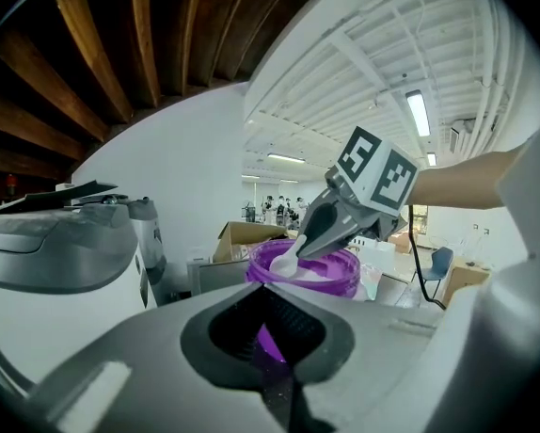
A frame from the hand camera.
**Question:** Are the camera and the spot at (294, 142) separated by more than 2000 millimeters? Return a boolean.
**Answer:** true

**Question:** i need the depth for the white scoop at (287, 264)
Measure in mm. A rough figure will do.
**Answer:** 223

**Question:** What depth would a depth sensor at the camera report for the spot at (212, 158)? Measure in mm. A rough figure will do.
**Answer:** 1275

**Question:** Can you tell how far the spot at (174, 102) is from the camera? Measure in mm. A rough figure will do.
**Answer:** 905

**Question:** Say the depth of the spot at (281, 89). Measure in mm. A rough figure will do.
**Answer:** 1471

**Question:** Which is more close to camera, the spot at (329, 237) or the spot at (190, 88)?
**Answer:** spot at (329, 237)

**Question:** Can you tell how far the spot at (192, 161) is from the camera? Measure in mm. A rough figure will do.
**Answer:** 1168

